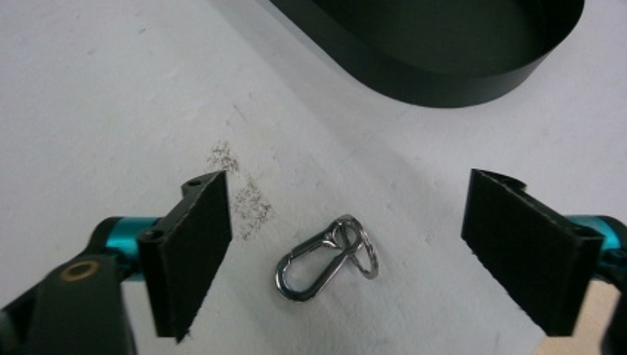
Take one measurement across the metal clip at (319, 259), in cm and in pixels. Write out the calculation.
Real size ≈ 4.7 cm
Opposite edges: (276, 274), (370, 243)
Size in pixels = sqrt((370 - 276)^2 + (274 - 243)^2) = 99 px
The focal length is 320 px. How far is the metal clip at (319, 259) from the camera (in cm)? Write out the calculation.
Distance = focal length * real size / size in pixels = 320 * 4.7 / 99 = 15.2 cm
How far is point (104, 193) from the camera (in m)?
0.16
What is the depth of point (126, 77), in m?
0.19
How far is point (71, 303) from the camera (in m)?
0.05
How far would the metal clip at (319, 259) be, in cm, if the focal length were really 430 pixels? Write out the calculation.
Distance = focal length * real size / size in pixels = 430 * 4.7 / 99 = 20.4 cm
